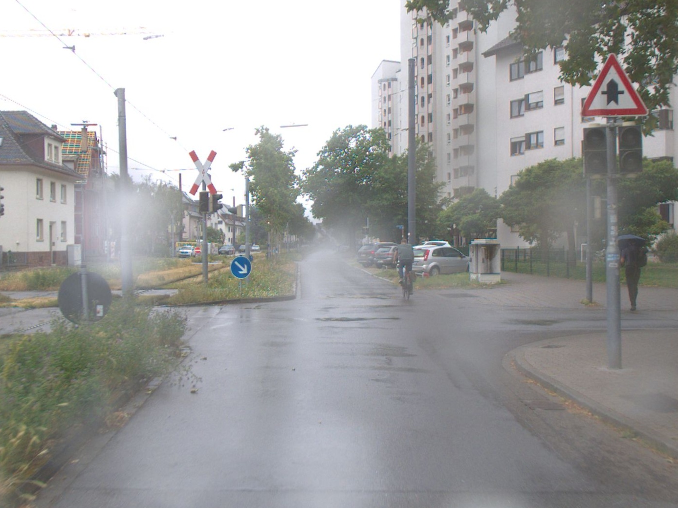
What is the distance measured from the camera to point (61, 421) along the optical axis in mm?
5786

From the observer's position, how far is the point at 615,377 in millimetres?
9113

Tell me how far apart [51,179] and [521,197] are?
35840 millimetres

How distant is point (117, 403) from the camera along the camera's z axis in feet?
23.7

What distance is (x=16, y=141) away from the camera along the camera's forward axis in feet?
179

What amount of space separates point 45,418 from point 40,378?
444 millimetres

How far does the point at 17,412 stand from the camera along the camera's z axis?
5630 mm

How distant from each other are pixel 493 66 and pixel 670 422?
15.8 ft

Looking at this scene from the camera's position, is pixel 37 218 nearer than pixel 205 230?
No

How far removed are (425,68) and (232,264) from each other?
12.8 m

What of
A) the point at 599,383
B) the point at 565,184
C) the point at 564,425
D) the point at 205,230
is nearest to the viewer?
the point at 564,425

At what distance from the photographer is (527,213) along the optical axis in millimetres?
36627

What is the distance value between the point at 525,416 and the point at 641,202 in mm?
26846

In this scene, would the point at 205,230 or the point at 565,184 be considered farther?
the point at 565,184

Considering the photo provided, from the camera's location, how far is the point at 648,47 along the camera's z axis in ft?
38.4

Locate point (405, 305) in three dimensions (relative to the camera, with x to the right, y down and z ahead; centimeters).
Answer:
(172, 125, 2026)

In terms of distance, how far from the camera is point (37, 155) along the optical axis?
2225 inches

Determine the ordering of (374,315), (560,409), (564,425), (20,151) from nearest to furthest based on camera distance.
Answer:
1. (564,425)
2. (560,409)
3. (374,315)
4. (20,151)

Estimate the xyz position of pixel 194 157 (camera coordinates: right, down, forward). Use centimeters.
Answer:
(-414, -265, 2259)

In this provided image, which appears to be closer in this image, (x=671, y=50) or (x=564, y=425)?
(x=564, y=425)

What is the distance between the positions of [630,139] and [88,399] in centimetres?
4955

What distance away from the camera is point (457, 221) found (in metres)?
65.3

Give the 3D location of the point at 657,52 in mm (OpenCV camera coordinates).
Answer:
(4567, -2759, 11387)
